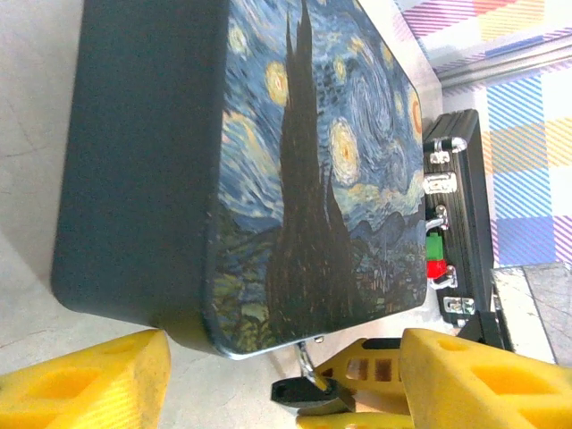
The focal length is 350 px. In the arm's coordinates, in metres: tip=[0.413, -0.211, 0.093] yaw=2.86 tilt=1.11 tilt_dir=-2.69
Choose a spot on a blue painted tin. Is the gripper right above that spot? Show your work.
Blue painted tin: pixel (313, 162)
Going straight down, the gripper lands at: (283, 348)
Gap right in the image ≈ 0.006 m
Gap up in the image ≈ 0.053 m
Image right, in the arm's axes = (cos(yaw), sin(yaw)) = (cos(2.86), sin(2.86)) = (-0.961, 0.278)
Image up, in the arm's axes = (-sin(yaw), cos(yaw)) = (-0.278, -0.961)
Move = gap right × image right + gap up × image up = 0.006 × (-0.961, 0.278) + 0.053 × (-0.278, -0.961) = (-0.021, -0.049) m
Target = tip + move = (0.413, -0.211) + (-0.021, -0.049) = (0.392, -0.260) m
Length of the move = √((-0.021)² + (-0.049)²) = 0.053 m
Lined up (within 0.02 m)? 0.053 ≥ 0.02, so no
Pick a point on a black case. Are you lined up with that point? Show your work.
Black case: pixel (466, 224)
Going straight down, the gripper lands at: (283, 348)
Gap right in the image ≈ 0.438 m
Gap up in the image ≈ 0.091 m
Image right, in the arm's axes = (cos(yaw), sin(yaw)) = (cos(2.86), sin(2.86)) = (-0.961, 0.278)
Image up, in the arm's axes = (-sin(yaw), cos(yaw)) = (-0.278, -0.961)
Move = gap right × image right + gap up × image up = 0.438 × (-0.961, 0.278) + 0.091 × (-0.278, -0.961) = (-0.446, 0.034) m
Target = tip + move = (0.413, -0.211) + (-0.446, 0.034) = (-0.033, -0.177) m
Length of the move = √((-0.446)² + 0.034²) = 0.447 m
Lined up (within 0.02 m)? 0.447 ≥ 0.02, so no
